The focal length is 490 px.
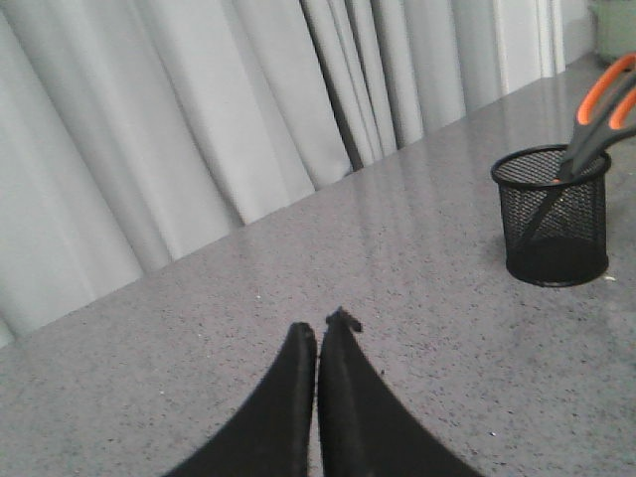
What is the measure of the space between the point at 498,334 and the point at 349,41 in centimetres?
54.2

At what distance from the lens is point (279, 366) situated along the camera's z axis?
90mm

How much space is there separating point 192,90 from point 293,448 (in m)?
0.629

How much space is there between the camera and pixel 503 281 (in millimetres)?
435

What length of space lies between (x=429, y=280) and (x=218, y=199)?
34.7 cm

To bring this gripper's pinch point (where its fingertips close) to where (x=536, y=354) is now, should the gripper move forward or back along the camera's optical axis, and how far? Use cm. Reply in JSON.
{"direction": "forward", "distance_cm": 23.3}

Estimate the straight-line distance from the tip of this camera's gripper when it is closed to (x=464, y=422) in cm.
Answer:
23.8

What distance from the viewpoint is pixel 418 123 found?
35.25 inches

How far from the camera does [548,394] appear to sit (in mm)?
316

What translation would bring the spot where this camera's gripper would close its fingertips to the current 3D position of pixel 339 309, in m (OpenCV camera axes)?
(0.018, 0.046, 0.308)

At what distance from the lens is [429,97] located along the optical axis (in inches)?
36.31

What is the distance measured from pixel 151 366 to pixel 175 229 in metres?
0.232

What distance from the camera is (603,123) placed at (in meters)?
0.400

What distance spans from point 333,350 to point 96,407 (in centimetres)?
39.9

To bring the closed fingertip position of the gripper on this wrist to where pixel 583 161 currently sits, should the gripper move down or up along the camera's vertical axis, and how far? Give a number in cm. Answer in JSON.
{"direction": "up", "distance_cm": 8.0}

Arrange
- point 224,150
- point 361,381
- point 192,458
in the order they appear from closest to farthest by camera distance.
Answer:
point 192,458, point 361,381, point 224,150

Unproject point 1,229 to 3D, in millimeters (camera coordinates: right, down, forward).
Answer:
(-348, 11, 543)

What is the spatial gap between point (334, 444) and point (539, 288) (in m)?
0.378

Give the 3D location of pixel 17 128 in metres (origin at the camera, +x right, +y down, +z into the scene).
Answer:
(-0.315, -0.094, 0.518)

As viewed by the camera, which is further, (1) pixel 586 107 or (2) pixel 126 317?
(2) pixel 126 317

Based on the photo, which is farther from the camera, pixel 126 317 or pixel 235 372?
pixel 126 317

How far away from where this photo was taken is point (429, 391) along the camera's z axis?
1.125 ft

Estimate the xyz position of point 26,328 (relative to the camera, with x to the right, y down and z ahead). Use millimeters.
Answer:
(-346, 130, 586)

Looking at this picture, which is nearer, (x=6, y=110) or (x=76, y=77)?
(x=6, y=110)

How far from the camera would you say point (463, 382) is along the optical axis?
0.343 meters

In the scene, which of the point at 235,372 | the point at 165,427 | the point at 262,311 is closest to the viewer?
the point at 165,427

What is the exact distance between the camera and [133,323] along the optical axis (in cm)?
53.5
